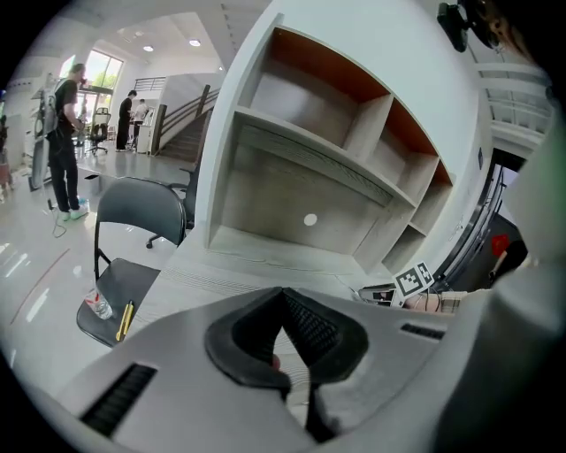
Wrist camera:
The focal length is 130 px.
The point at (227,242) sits 38.6 cm from the camera.
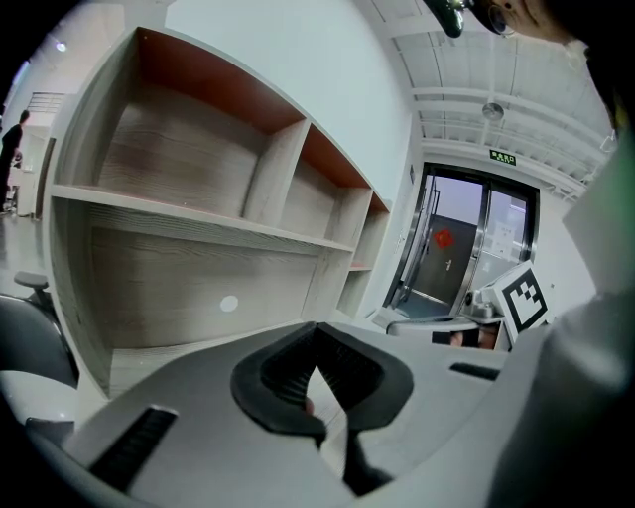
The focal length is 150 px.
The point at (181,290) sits 25.7 cm from the camera.
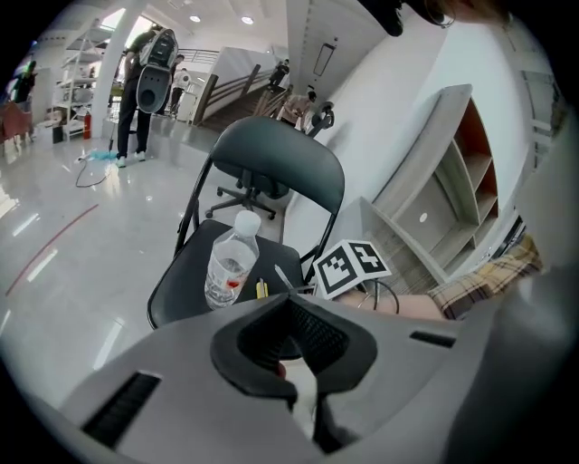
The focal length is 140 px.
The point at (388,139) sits 36.6 cm from the camera.
